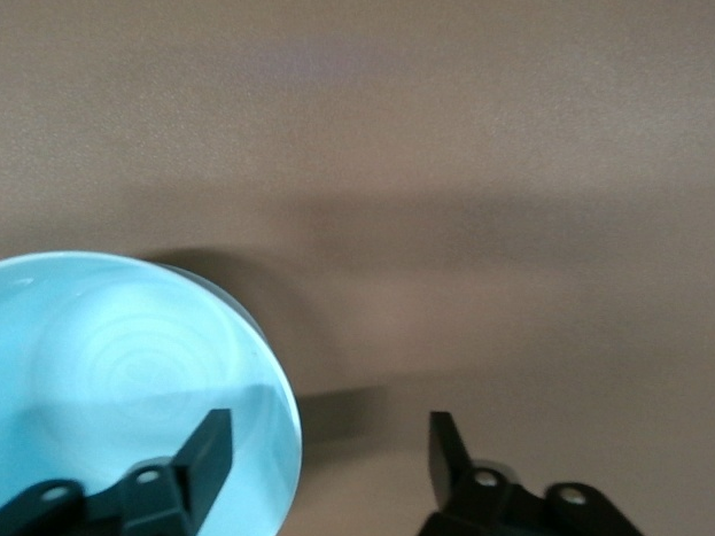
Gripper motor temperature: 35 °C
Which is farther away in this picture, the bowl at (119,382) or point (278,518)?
the bowl at (119,382)

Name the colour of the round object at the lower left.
It is light blue.

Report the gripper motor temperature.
The gripper motor temperature is 35 °C.

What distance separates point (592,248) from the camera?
17.6 cm

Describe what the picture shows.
A light blue bowl sits at the lower left on a plain brownish surface, with black gripper fingers reaching in from the bottom edge.

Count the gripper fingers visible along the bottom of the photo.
Two gripper fingers.

